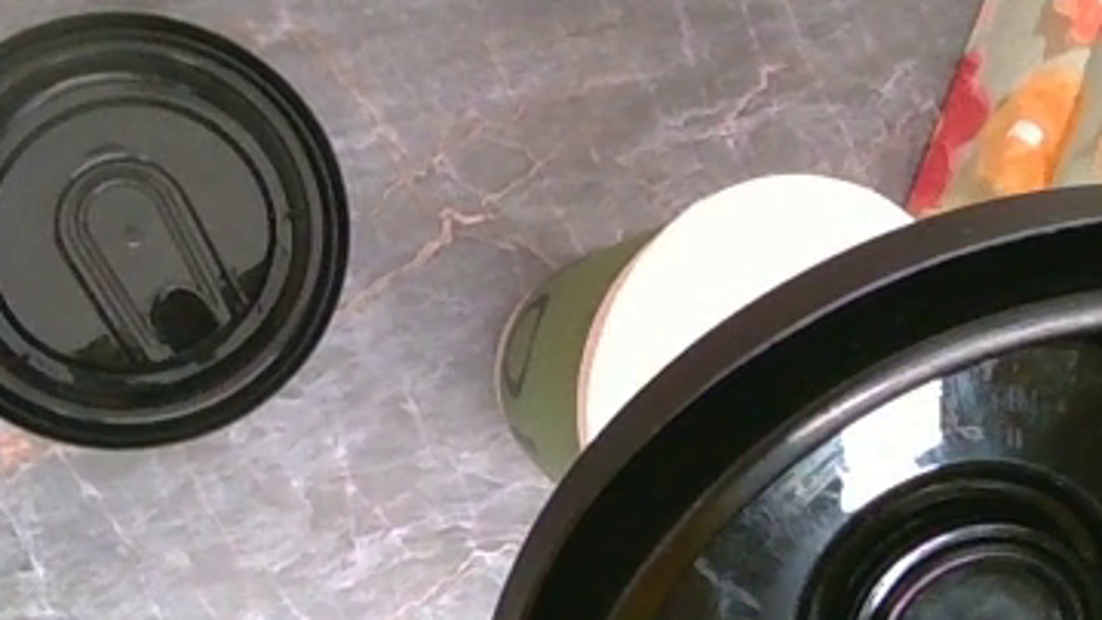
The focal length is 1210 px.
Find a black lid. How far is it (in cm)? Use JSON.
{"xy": [118, 213], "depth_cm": 26.1}
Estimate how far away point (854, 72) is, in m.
0.367
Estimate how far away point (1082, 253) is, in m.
0.078
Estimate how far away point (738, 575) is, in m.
0.102
